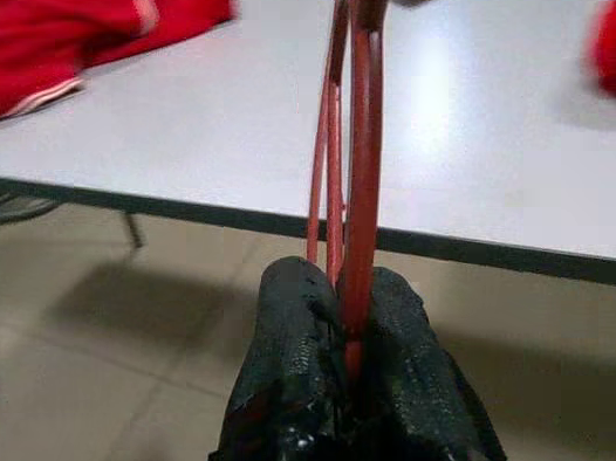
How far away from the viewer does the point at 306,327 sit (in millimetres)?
67

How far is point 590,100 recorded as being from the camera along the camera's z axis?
1.160 feet

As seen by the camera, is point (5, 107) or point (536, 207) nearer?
point (536, 207)

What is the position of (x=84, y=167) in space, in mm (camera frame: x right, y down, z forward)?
(-169, -47, 355)

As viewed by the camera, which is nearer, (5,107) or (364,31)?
(364,31)

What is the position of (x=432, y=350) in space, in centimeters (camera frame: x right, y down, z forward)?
(1.8, 1.7, 6.7)

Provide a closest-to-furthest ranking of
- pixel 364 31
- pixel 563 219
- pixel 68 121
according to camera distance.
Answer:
pixel 364 31 < pixel 563 219 < pixel 68 121

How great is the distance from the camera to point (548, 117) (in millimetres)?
339

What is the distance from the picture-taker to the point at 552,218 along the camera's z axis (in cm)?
25.8

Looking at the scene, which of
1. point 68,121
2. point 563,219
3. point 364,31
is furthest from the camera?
point 68,121

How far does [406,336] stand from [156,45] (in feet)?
1.935

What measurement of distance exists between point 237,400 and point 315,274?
27 mm

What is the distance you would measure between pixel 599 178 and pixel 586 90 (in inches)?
4.72

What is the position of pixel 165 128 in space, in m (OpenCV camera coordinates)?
(-0.120, -0.085, 0.395)

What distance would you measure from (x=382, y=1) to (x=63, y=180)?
1.112ft

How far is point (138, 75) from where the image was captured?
0.501 meters

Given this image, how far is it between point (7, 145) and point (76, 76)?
0.371 ft

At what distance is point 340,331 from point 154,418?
3.294 feet

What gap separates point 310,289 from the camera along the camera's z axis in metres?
0.075

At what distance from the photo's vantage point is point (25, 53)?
1.503 feet

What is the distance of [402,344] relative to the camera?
6.7cm

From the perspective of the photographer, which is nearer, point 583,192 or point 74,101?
point 583,192

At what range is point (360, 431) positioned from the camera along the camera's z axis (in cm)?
6.2
